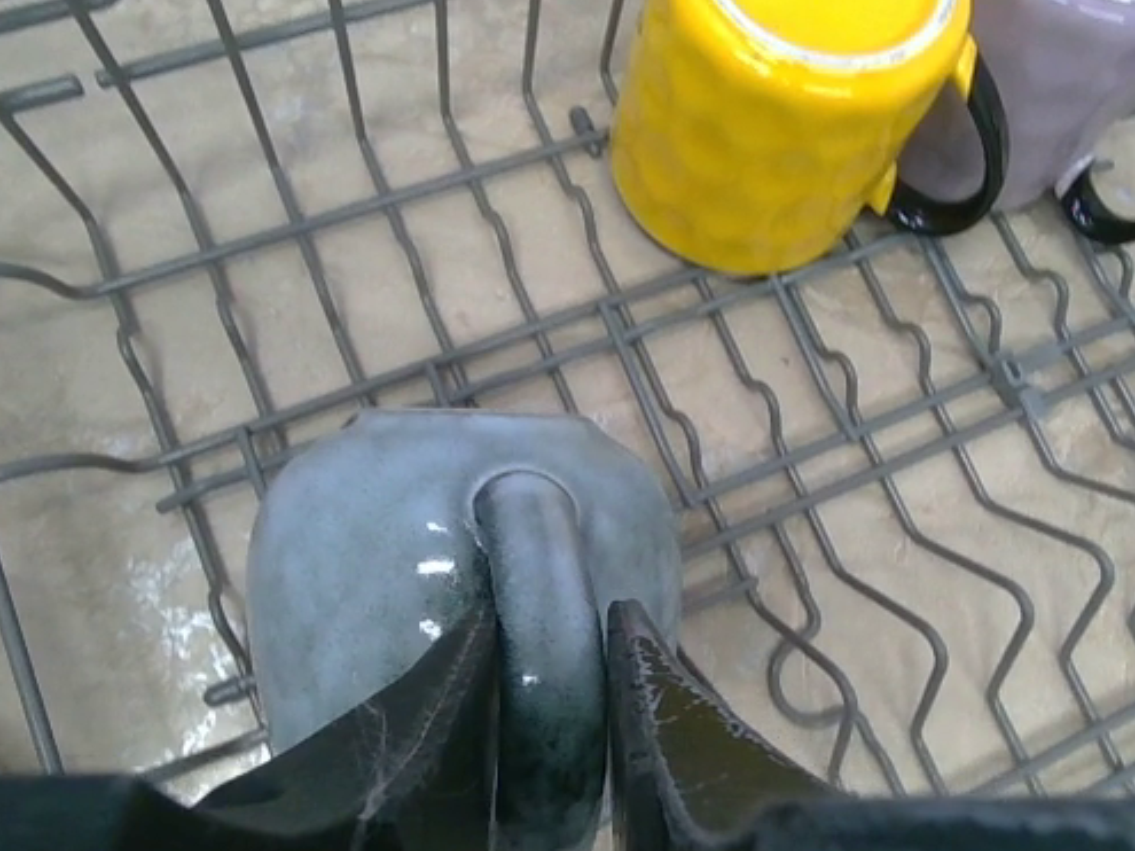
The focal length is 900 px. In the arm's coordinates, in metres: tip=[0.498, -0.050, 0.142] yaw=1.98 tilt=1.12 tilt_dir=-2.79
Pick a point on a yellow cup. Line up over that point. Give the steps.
Yellow cup: pixel (801, 40)
Where the gripper would land: (556, 621)
Gap right in the picture: about 0.059 m
Gap up in the picture: about 0.142 m
Picture right, in the arm's axes = (cos(yaw), sin(yaw)) = (cos(1.98), sin(1.98)) = (-0.398, 0.917)
Picture up, in the arm's axes = (-sin(yaw), cos(yaw)) = (-0.917, -0.398)
Move = gap right * picture right + gap up * picture up = 0.059 * (-0.398, 0.917) + 0.142 * (-0.917, -0.398) = (-0.154, -0.002) m
Target = tip + move = (0.498, -0.050) + (-0.154, -0.002) = (0.344, -0.052) m
Length of the move = sqrt((-0.154)^2 + (-0.002)^2) = 0.154 m
Already lined up (within 0.02 m)? 0.154 >= 0.02, so no
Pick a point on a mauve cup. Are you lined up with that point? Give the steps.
Mauve cup: pixel (1094, 3)
Where the gripper would land: (556, 621)
Gap right in the picture: about 0.140 m
Gap up in the picture: about 0.165 m
Picture right, in the arm's axes = (cos(yaw), sin(yaw)) = (cos(1.98), sin(1.98)) = (-0.398, 0.917)
Picture up, in the arm's axes = (-sin(yaw), cos(yaw)) = (-0.917, -0.398)
Move = gap right * picture right + gap up * picture up = 0.140 * (-0.398, 0.917) + 0.165 * (-0.917, -0.398) = (-0.207, 0.063) m
Target = tip + move = (0.498, -0.050) + (-0.207, 0.063) = (0.291, 0.013) m
Length of the move = sqrt((-0.207)^2 + 0.063^2) = 0.216 m
Lined up (within 0.02 m)? 0.216 >= 0.02, so no
